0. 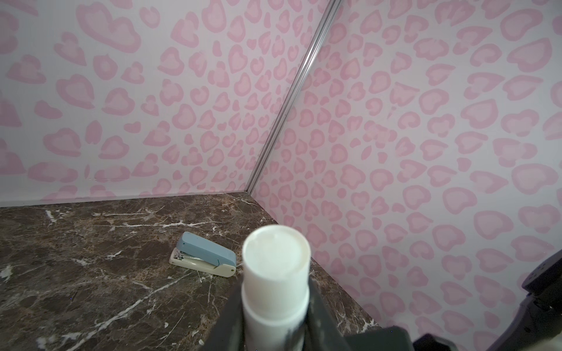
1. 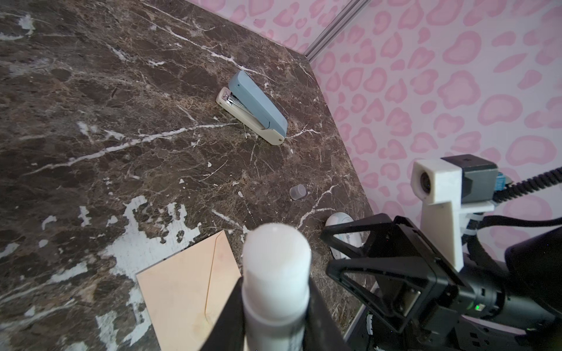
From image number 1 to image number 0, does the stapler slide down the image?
yes

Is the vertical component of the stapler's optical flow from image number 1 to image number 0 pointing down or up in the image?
down

